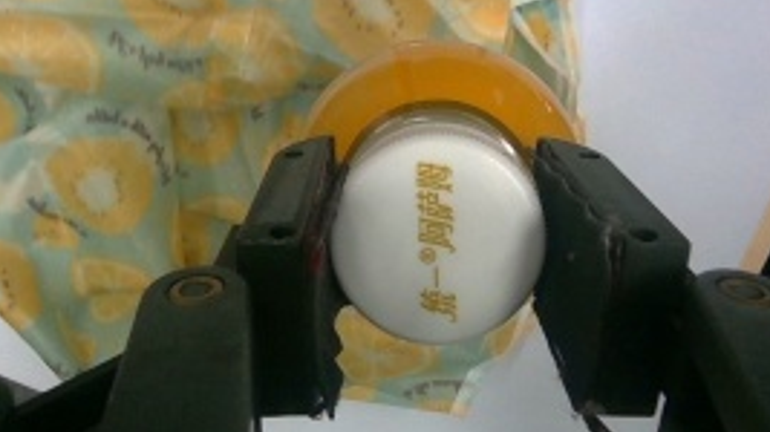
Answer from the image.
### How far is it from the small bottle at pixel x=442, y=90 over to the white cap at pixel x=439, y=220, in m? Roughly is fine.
0.03 m.

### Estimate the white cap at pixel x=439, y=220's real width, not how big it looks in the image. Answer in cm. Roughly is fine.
3 cm.

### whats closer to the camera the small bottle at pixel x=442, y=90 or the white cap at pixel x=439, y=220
The white cap.

